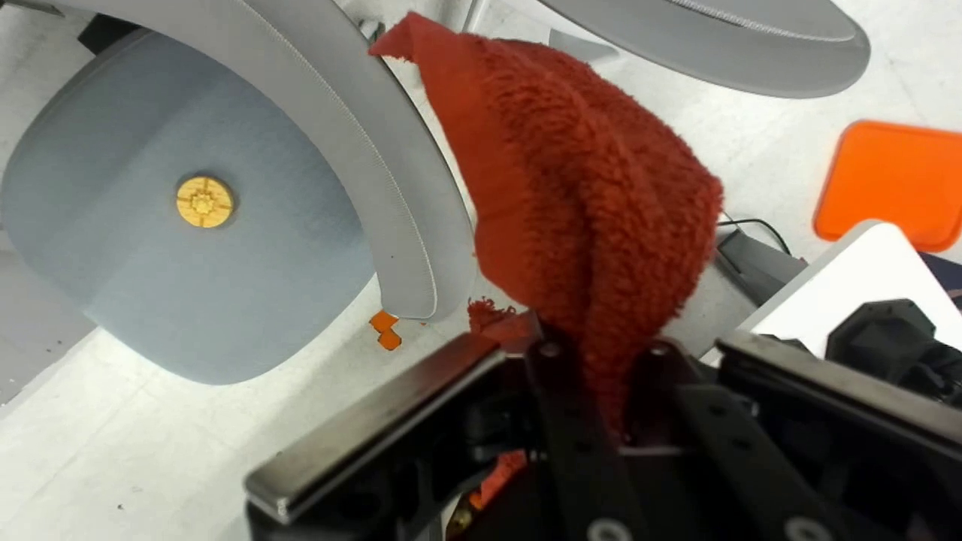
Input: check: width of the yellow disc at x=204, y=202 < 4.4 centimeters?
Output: No.
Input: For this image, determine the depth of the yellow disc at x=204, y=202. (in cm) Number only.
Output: 75.6
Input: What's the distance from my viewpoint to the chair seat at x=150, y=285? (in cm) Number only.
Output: 80.9
